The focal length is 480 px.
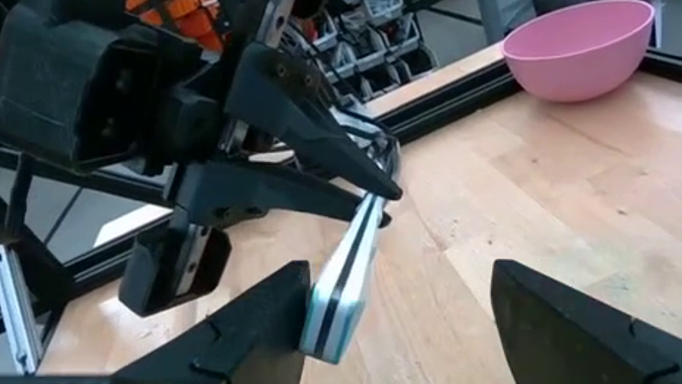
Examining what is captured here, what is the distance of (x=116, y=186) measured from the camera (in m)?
0.540

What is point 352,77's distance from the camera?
2.155 metres

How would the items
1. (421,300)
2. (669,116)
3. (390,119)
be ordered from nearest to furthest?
(421,300) < (669,116) < (390,119)

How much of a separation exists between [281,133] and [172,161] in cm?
4.9

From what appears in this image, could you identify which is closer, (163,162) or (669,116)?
(163,162)

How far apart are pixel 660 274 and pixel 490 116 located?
298mm

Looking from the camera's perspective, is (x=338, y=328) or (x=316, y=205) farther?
(x=316, y=205)

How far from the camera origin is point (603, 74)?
18.43 inches

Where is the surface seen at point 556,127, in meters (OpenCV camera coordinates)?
(0.225, -0.068, 0.492)

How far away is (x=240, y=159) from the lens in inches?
8.01

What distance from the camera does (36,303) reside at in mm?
559

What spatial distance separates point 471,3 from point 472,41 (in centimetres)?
86.0

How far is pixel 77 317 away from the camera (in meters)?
0.553

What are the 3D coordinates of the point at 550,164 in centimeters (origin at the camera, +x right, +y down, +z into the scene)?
(19.9, -2.7, 44.7)

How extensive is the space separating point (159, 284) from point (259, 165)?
7.0cm

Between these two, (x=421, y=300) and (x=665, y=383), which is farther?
(x=421, y=300)

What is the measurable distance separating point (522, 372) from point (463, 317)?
26.1 centimetres

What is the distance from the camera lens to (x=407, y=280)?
0.393 meters

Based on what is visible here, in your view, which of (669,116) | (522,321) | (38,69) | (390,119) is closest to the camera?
(522,321)

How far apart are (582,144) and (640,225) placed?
0.129 meters

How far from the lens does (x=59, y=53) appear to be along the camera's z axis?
0.151 m

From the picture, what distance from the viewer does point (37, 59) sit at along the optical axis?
5.98 inches

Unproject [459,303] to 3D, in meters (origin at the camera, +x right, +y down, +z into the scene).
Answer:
(0.088, 0.083, 0.351)
